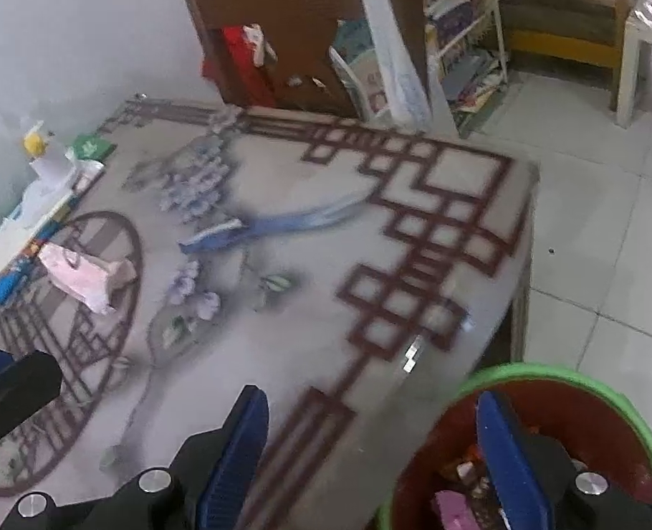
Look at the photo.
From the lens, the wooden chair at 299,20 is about 51.2 centimeters away.
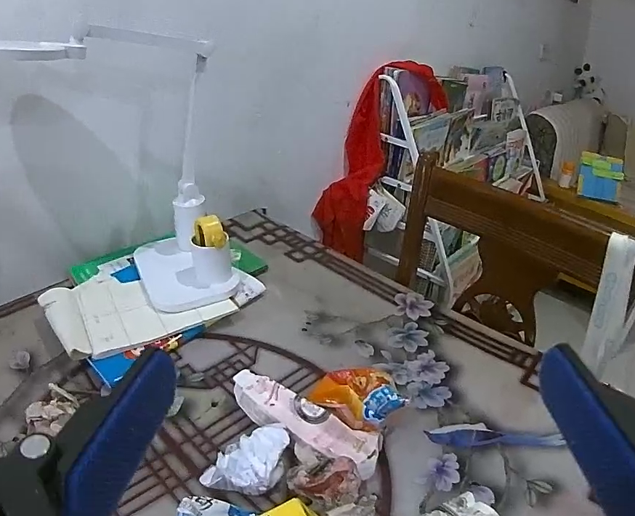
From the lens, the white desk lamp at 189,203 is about 69.3 centimeters away.
